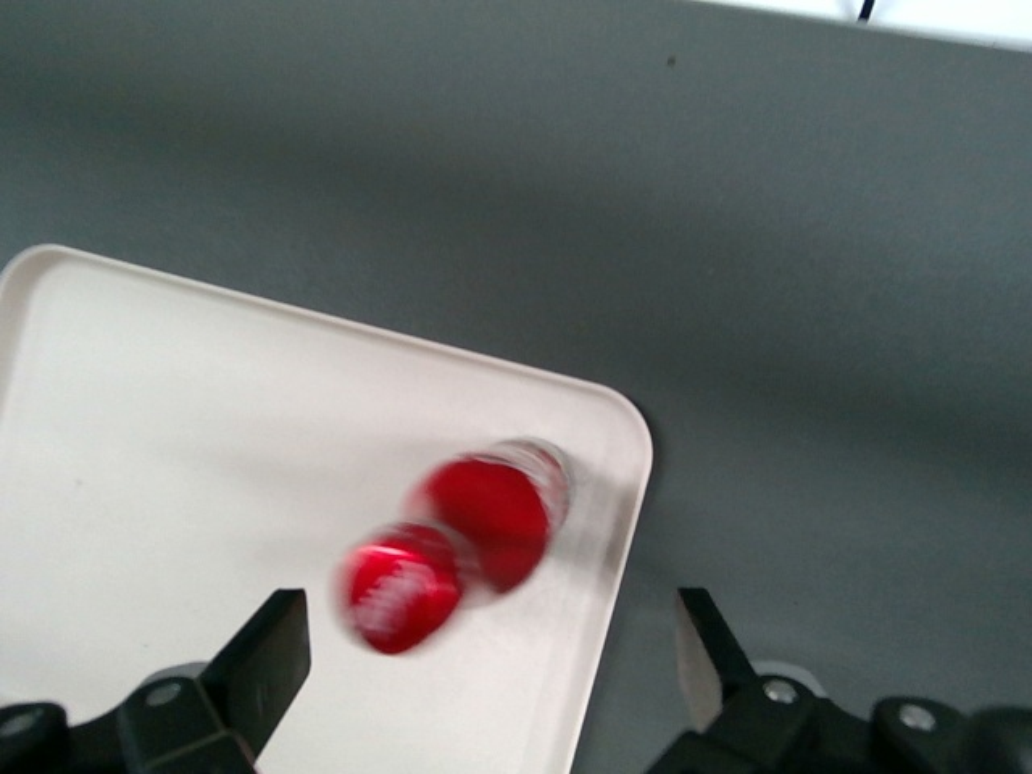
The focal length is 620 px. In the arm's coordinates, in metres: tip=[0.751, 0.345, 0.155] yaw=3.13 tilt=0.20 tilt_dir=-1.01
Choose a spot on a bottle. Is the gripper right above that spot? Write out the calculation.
Bottle: pixel (481, 516)
Spot straight below the gripper: (516, 547)
Offset right in the picture ≈ -0.011 m
Offset up in the picture ≈ 0.012 m
Picture right, in the arm's axes = (cos(yaw), sin(yaw)) = (cos(3.13), sin(3.13)) = (-1.000, 0.012)
Picture up, in the arm's axes = (-sin(yaw), cos(yaw)) = (-0.012, -1.000)
Move = offset right × picture right + offset up × picture up = -0.011 × (-1.000, 0.012) + 0.012 × (-0.012, -1.000) = (0.011, -0.012) m
Target = tip + move = (0.751, 0.345) + (0.011, -0.012) = (0.762, 0.333) m
Distance to move = √(0.011² + (-0.012)²) = 0.016 m
Lined up (within 0.02 m)? 0.016 < 0.02, so yes
